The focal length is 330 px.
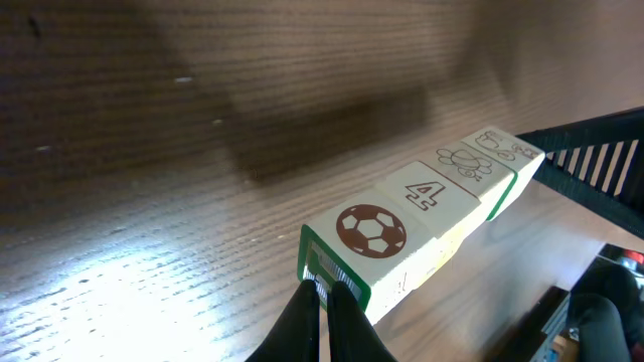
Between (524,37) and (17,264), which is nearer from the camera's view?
(17,264)

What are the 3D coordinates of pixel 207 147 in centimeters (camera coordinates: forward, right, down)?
(12.0, -4.3, -1.3)

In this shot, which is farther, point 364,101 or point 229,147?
point 364,101

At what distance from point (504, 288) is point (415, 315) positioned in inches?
6.51

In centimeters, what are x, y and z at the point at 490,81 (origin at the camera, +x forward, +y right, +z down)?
(23.8, 12.2, -7.3)

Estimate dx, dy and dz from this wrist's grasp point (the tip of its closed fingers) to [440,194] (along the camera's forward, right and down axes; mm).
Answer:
(19, 42, -29)

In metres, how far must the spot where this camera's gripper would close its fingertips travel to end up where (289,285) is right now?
0.067

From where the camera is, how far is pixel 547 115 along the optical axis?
323mm

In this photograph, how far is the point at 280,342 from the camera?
0.198 feet

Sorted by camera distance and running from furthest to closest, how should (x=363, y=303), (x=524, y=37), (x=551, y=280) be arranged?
(x=551, y=280)
(x=524, y=37)
(x=363, y=303)

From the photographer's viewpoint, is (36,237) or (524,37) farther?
(524,37)

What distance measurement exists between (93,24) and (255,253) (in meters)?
0.098

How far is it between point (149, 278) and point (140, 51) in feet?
0.252

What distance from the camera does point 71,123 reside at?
0.308 ft

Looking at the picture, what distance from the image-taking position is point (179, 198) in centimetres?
11.7

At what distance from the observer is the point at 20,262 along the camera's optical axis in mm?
93

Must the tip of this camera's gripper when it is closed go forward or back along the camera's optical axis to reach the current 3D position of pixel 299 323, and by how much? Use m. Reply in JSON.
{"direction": "back", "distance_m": 0.028}

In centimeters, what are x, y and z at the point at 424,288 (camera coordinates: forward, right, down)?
(23.9, 7.3, 7.8)

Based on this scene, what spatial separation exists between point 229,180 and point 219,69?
0.041 metres

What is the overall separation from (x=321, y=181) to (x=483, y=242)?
0.202 m

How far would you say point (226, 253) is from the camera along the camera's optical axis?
0.134 meters

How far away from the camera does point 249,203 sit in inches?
5.32

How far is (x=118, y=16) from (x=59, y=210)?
0.060 metres

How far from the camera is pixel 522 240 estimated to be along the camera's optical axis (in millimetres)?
352

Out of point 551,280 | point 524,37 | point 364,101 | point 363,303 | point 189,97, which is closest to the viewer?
point 363,303

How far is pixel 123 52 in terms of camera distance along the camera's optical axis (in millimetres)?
98

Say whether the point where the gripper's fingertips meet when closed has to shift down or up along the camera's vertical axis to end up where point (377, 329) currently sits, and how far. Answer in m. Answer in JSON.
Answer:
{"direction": "down", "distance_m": 0.063}
